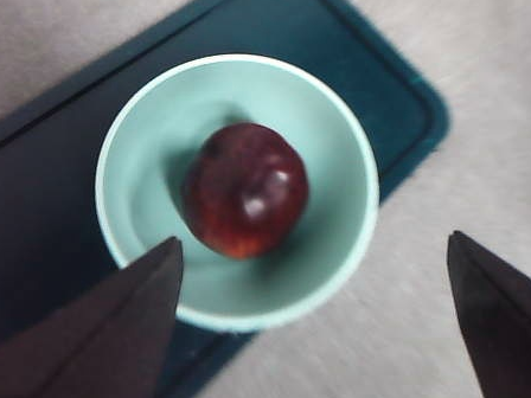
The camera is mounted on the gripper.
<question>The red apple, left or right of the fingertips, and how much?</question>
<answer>0.032 m to the left, more or less.</answer>
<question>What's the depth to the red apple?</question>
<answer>Close to 0.236 m.</answer>
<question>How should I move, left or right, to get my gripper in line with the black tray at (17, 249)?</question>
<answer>The black tray? left.</answer>
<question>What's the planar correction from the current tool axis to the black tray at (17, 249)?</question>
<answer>The gripper should go 0.142 m to the left and 0.075 m down.</answer>
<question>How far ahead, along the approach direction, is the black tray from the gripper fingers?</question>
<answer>Roughly 0.112 m.</answer>
